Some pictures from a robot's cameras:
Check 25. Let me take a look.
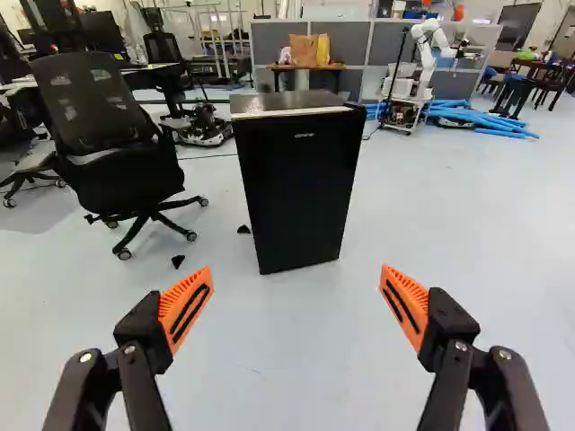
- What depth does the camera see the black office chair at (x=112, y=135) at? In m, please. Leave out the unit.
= 1.03
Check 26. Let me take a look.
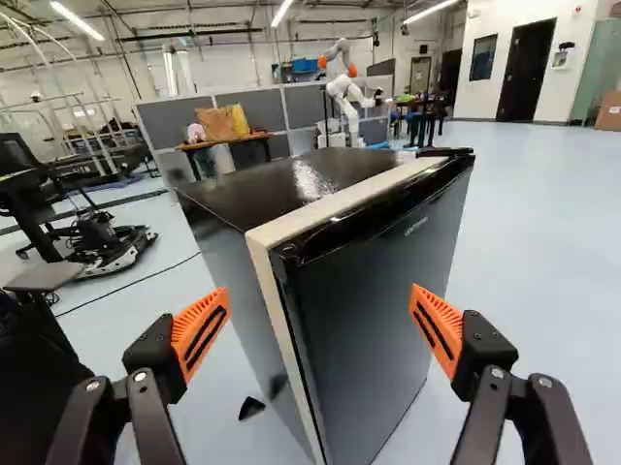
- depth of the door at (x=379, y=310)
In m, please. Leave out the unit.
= 0.36
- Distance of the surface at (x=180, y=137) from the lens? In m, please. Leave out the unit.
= 2.67
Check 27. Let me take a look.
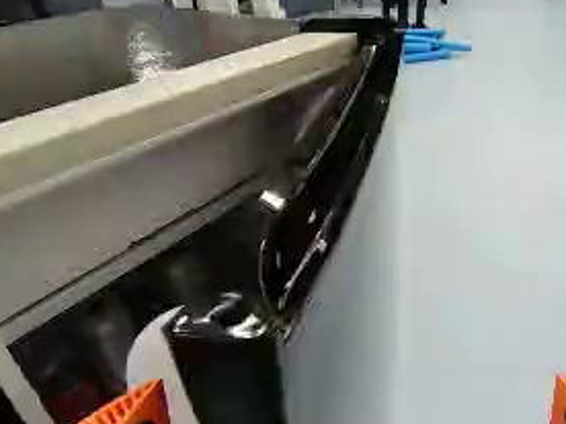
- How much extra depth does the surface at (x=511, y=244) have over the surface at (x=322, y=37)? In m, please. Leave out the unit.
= 1.02
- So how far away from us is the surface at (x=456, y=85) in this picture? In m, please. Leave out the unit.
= 3.03
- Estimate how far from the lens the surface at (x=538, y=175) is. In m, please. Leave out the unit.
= 1.92
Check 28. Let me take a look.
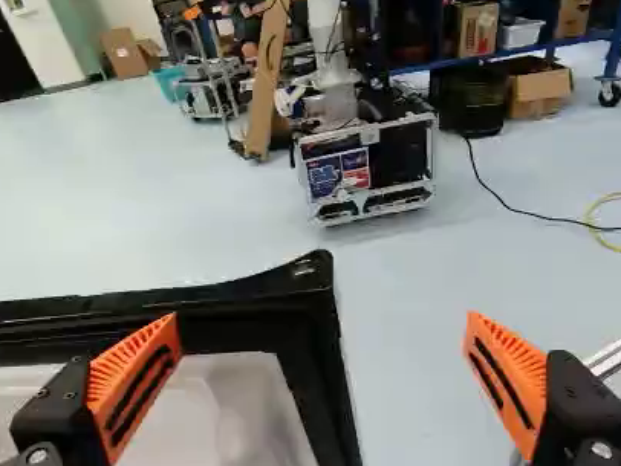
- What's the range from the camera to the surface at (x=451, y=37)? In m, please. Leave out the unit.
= 2.12
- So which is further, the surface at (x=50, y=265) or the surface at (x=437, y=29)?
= surface at (x=437, y=29)
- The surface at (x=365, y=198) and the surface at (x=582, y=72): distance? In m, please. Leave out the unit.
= 2.53
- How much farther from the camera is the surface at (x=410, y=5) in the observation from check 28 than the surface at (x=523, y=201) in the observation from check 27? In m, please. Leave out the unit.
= 0.35
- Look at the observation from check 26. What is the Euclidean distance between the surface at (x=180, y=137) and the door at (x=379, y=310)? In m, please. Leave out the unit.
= 3.17
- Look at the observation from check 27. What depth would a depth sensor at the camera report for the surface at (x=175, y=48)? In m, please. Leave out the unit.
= 0.47
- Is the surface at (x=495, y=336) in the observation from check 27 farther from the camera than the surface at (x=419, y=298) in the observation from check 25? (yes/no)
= yes
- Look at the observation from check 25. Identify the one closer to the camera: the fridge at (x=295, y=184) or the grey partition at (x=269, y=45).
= fridge
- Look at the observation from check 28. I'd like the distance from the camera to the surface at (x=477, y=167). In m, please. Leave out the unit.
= 1.87
